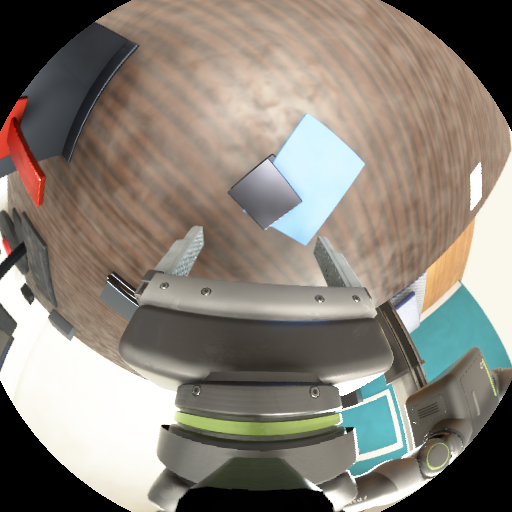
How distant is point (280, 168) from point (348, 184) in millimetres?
83

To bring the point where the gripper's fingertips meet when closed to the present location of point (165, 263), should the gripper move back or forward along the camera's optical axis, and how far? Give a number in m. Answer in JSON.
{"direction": "back", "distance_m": 0.060}

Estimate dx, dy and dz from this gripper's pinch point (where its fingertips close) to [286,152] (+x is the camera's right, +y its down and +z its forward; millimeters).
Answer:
(27, -88, -14)

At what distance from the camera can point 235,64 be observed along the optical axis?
94 mm

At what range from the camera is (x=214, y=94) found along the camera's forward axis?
4.52 inches

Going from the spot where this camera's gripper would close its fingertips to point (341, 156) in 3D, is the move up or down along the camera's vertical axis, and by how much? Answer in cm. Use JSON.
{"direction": "up", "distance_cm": 9.3}

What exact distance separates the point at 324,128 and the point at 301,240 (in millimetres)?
135

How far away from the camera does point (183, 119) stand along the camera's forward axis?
5.04 inches

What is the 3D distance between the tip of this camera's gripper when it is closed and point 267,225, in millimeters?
33

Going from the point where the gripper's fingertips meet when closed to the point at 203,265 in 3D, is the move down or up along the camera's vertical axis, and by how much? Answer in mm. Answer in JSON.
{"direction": "down", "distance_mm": 29}

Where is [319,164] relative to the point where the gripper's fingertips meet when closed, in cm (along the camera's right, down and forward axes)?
(6.3, -8.1, -0.7)

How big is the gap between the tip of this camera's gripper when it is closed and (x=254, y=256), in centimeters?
6.7

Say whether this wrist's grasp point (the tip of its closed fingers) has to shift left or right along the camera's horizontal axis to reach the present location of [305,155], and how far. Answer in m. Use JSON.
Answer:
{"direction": "right", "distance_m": 0.047}

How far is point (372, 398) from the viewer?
5.375 ft

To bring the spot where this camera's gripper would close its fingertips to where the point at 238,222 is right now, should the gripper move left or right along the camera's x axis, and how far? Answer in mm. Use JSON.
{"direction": "left", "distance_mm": 25}

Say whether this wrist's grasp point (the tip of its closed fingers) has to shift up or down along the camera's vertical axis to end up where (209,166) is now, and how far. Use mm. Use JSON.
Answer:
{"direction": "up", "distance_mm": 79}

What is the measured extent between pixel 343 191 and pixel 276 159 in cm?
8.6

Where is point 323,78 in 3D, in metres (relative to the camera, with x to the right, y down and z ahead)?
(0.071, -0.187, 0.100)

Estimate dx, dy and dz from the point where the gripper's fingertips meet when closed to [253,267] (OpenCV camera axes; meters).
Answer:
(-0.007, 0.032, 0.075)

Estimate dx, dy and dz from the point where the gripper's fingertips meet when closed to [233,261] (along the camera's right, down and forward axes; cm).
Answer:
(-3.4, 2.3, 6.9)
